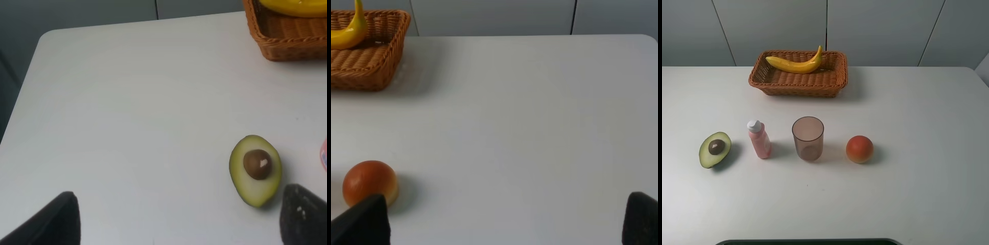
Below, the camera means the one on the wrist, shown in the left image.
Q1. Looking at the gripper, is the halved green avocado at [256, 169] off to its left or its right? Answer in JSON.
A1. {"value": "right"}

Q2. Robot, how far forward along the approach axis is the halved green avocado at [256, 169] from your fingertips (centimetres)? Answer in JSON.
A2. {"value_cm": 19.4}

